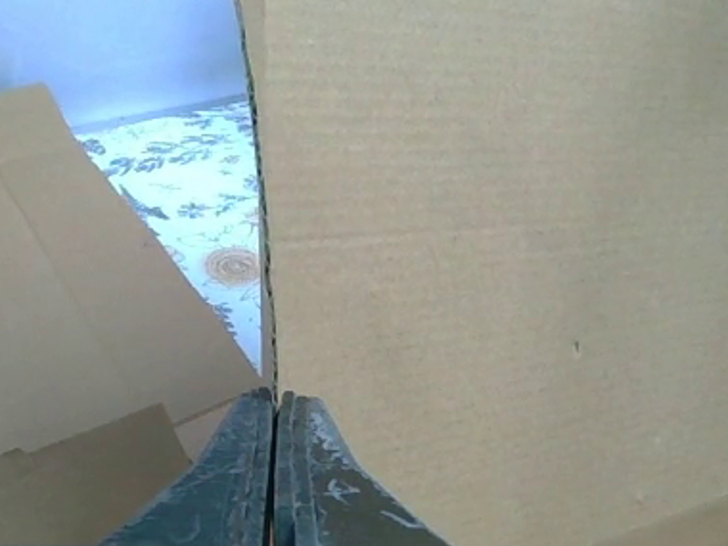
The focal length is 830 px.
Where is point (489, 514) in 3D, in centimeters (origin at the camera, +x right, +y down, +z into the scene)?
(3.5, 6.8, 23.2)

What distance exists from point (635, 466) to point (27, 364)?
279 mm

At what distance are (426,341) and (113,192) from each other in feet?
1.133

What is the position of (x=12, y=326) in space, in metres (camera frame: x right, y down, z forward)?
(-0.180, 0.027, 0.407)

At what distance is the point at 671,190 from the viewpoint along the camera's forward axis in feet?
0.827

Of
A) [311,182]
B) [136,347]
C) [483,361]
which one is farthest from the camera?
[136,347]

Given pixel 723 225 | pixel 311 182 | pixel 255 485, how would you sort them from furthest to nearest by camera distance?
pixel 723 225
pixel 311 182
pixel 255 485

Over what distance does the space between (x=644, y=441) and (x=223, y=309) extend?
0.261 meters

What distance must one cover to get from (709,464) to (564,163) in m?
0.136

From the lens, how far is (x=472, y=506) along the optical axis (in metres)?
0.227

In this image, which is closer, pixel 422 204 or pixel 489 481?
pixel 422 204

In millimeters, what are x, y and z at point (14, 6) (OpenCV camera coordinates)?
(-234, -177, 538)

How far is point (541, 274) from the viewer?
228 millimetres

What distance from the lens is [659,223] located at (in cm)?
25.2

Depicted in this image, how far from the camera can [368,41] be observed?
0.622ft

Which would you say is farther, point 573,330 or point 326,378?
point 573,330

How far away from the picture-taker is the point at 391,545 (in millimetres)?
79

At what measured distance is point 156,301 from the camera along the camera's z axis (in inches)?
17.06

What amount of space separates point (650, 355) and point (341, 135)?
0.132 meters

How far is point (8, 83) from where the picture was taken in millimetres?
567

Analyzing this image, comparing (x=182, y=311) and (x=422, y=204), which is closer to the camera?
(x=422, y=204)

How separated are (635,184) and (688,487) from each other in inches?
4.52

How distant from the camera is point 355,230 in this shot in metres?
0.195
